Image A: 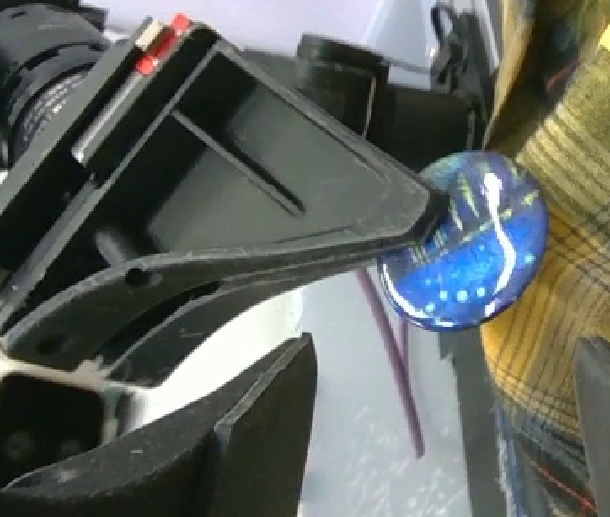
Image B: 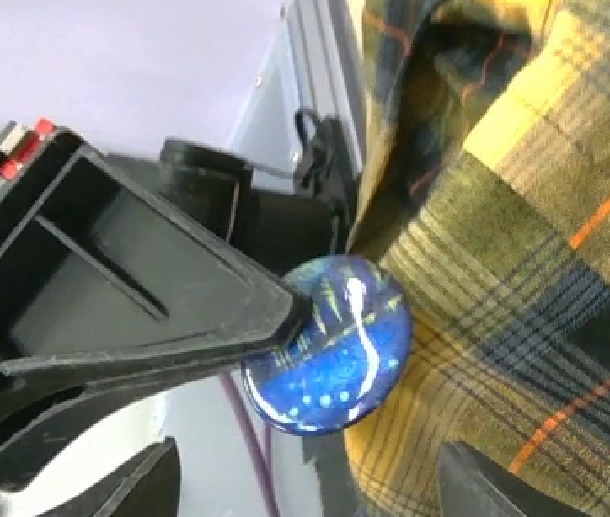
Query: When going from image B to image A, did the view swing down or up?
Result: down
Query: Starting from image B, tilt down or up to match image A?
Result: down
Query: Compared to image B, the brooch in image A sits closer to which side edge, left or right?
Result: right
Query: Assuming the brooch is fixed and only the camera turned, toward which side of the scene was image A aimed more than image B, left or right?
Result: left
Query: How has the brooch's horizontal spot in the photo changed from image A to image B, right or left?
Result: left
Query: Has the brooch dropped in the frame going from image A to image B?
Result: yes
